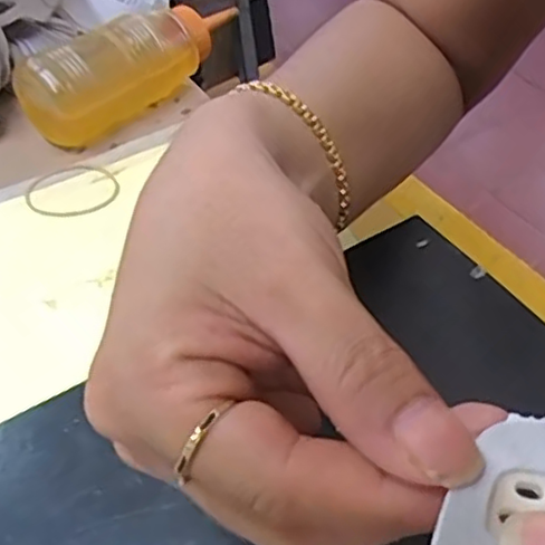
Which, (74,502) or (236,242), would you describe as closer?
(236,242)

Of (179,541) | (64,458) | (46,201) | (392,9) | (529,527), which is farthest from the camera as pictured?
(46,201)

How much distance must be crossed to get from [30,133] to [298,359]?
1.085 feet

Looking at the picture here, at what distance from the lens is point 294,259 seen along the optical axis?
0.16m

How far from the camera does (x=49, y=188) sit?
0.39 meters

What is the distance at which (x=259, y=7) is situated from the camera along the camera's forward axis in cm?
122.0

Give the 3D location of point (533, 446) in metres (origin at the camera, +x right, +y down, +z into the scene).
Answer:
(0.051, 0.034, 0.133)

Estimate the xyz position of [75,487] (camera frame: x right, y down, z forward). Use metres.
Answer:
(-0.064, 0.070, 0.240)

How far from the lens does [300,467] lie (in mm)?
135

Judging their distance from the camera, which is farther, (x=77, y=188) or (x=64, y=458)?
(x=77, y=188)

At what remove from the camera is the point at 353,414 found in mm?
135

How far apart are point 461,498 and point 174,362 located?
6.2 cm

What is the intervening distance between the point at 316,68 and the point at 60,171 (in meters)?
0.19

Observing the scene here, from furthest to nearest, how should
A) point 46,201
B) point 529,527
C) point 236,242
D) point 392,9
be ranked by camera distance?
point 46,201, point 392,9, point 236,242, point 529,527

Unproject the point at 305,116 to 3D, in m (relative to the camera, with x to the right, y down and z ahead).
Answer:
(0.011, -0.052, 0.237)

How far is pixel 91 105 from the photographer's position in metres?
0.40

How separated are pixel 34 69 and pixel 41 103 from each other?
17 mm

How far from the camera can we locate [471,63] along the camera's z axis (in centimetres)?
33.6

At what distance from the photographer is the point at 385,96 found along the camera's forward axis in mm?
294

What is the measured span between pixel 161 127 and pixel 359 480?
32.6 centimetres

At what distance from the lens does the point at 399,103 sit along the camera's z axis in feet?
0.98

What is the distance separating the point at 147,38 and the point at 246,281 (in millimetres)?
301

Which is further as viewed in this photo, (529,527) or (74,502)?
(74,502)
